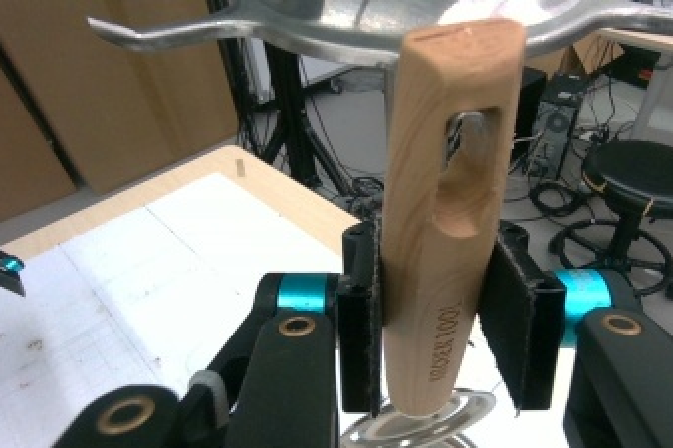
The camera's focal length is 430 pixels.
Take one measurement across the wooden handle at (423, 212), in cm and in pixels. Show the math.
Physical span ≈ 2.3 cm
Endpoints: (384, 208), (497, 222)
Span in the image = √((497 - 384)² + (222 - 208)²) = 114 px
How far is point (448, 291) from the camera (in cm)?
9.2
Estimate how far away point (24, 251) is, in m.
0.639
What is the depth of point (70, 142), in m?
1.681
